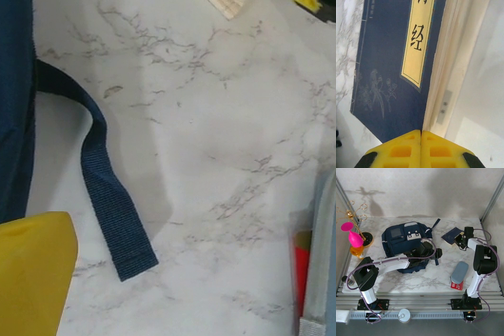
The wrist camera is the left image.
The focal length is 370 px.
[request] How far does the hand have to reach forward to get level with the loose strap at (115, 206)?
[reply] 9.5 cm
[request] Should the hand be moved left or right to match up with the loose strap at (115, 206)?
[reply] Left
